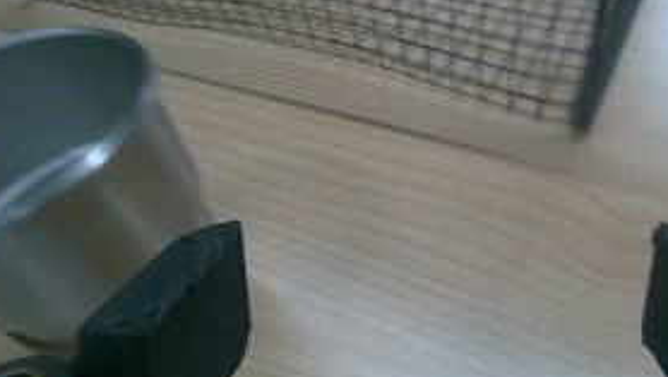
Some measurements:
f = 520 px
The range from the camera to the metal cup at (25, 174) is 18.3 centimeters.
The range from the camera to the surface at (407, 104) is 24.1 centimeters.
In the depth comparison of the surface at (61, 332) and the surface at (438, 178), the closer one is the surface at (61, 332).
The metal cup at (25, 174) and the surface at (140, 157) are 8.0 centimeters apart.
